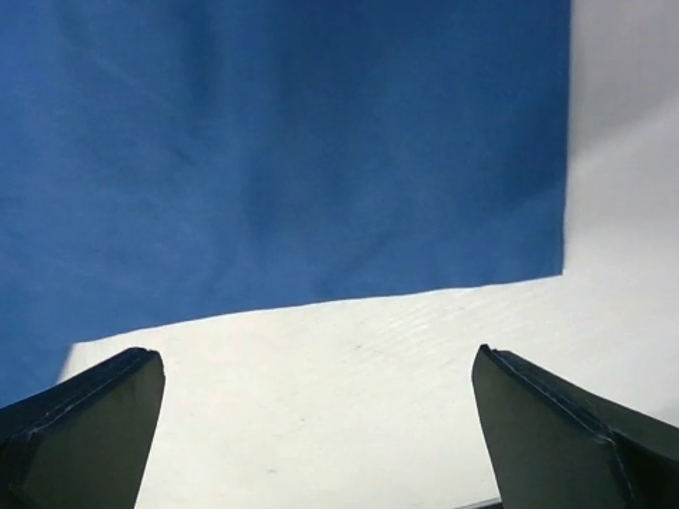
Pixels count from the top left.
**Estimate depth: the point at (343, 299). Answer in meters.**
It's roughly 0.207 m from the lens.

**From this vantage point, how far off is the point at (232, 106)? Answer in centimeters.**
Around 15.9 cm.

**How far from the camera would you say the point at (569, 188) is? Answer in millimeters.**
I'd estimate 168 mm.

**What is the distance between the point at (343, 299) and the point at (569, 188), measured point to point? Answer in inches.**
I get 3.4 in.

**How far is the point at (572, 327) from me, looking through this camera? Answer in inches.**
The depth is 8.2 in.

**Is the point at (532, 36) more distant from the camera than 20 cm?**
no

